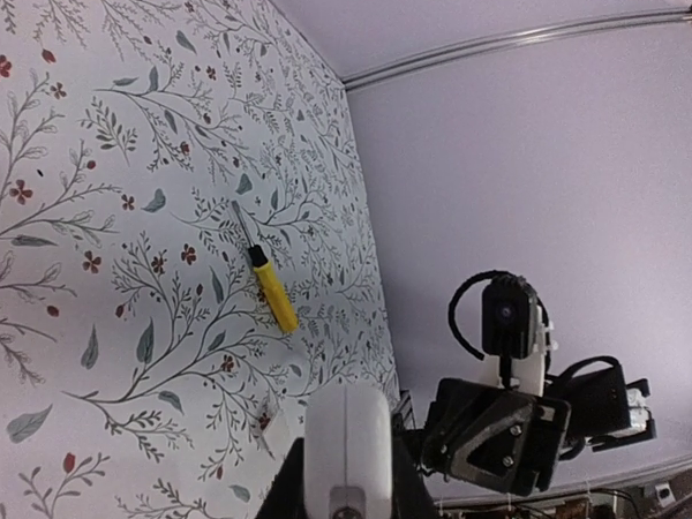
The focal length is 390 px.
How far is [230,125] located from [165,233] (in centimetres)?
16.1

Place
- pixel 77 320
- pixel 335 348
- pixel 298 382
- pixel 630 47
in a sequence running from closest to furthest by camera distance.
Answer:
pixel 77 320
pixel 298 382
pixel 335 348
pixel 630 47

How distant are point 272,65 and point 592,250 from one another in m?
0.696

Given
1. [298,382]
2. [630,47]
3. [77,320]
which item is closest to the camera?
[77,320]

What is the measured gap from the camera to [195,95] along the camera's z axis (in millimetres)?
331

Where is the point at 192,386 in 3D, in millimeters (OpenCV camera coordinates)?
(-114, 94, 266)

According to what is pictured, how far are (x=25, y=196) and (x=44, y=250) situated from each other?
33mm

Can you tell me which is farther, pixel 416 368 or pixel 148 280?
pixel 416 368

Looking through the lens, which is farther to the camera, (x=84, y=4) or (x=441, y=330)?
(x=441, y=330)

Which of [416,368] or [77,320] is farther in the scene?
[416,368]

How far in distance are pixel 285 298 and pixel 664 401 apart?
2.732ft

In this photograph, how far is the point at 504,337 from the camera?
24.4cm

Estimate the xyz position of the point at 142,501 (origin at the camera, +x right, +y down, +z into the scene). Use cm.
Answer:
(-12.8, 15.3, 19.4)

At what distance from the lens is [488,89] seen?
2.610ft

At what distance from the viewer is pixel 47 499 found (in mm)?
137

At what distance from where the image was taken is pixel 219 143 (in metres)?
0.359

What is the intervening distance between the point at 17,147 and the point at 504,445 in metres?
0.342

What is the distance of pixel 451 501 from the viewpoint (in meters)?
0.768

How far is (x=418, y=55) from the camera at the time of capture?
0.824m

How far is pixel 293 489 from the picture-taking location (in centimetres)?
6.9

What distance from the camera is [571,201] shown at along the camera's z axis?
0.727 metres

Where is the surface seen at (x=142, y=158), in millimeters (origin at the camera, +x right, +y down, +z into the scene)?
(-152, -75, 260)

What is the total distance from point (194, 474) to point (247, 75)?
1.390 ft
